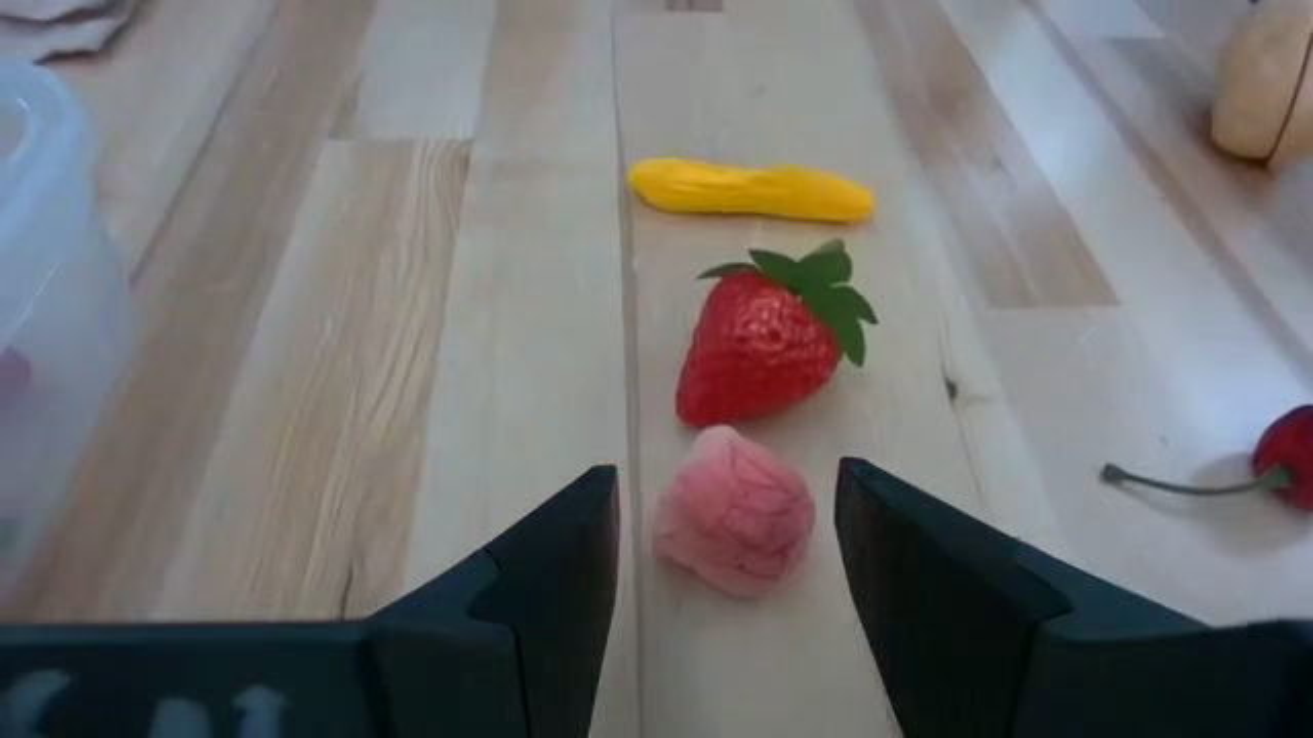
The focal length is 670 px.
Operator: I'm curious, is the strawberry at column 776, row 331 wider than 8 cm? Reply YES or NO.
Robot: NO.
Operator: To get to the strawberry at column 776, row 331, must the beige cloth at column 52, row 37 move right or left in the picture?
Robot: Right.
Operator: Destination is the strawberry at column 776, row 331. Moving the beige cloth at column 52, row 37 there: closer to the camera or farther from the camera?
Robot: Closer.
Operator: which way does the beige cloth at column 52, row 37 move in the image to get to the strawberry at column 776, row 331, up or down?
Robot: Down.
